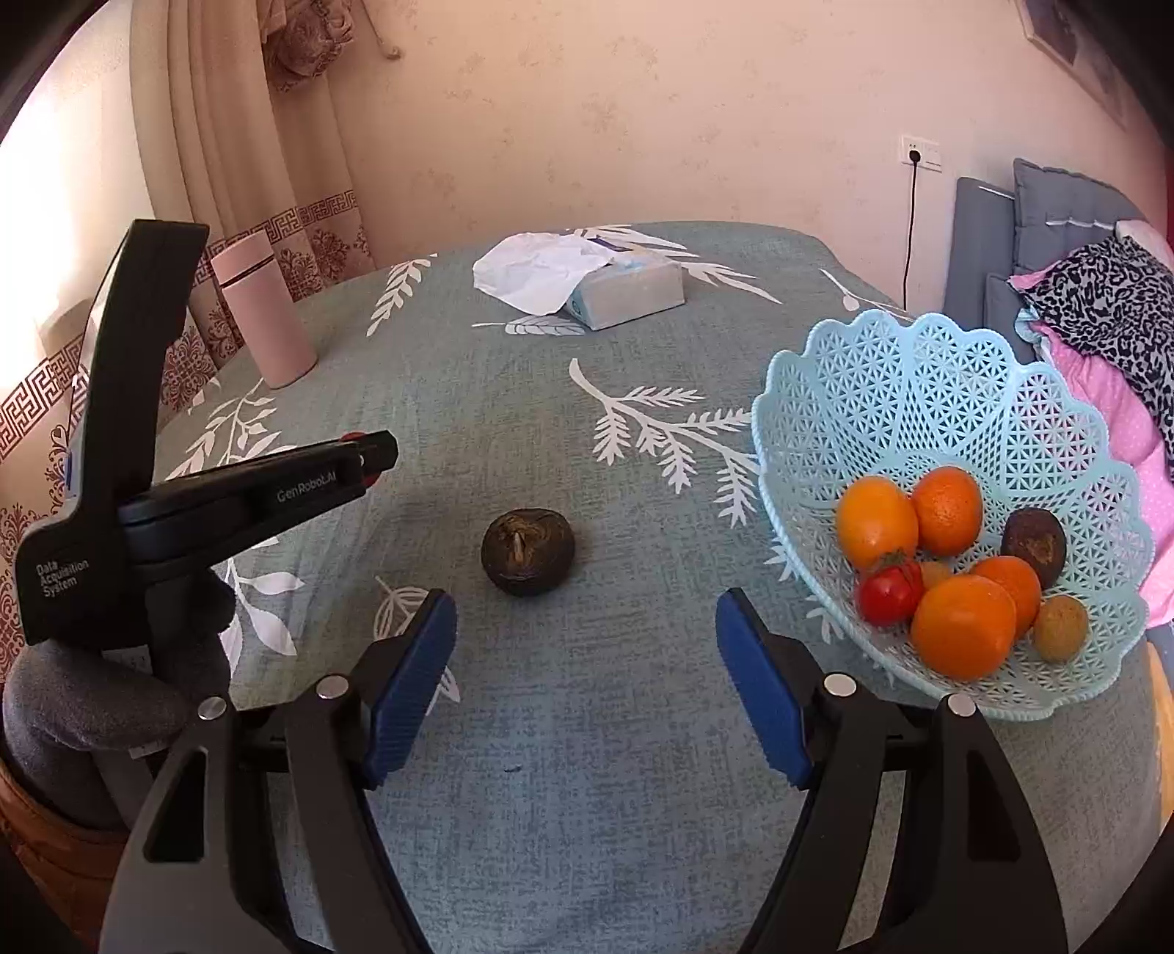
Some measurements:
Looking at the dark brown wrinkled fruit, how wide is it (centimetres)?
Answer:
Approximately 4.0 centimeters.
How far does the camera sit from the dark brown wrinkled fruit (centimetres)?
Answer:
Approximately 17.6 centimeters.
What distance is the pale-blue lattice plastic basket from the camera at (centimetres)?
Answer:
Approximately 19.7 centimeters.
